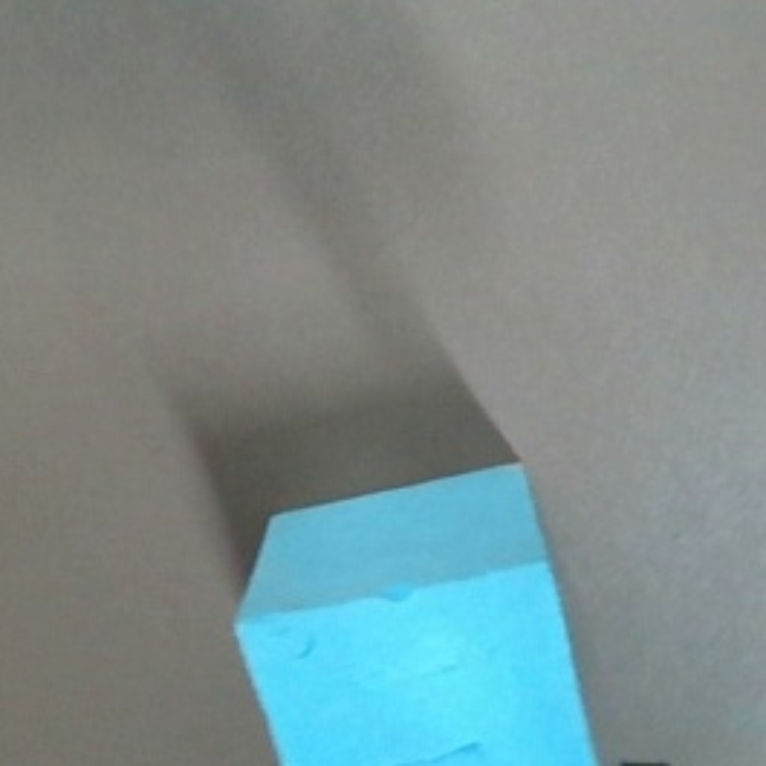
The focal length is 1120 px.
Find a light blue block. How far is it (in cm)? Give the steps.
Position in the image: (409, 674)
Edges: (261, 711), (571, 640)
Apparent size = sqrt((571 - 261)^2 + (711 - 640)^2) = 318 px
True size: about 6.2 cm
Distance = focal length * true size / apparent size = 1120 * 6.2 / 318 = 21.8 cm
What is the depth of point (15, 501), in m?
0.274
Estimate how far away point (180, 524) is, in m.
0.273
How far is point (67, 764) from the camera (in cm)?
29.3
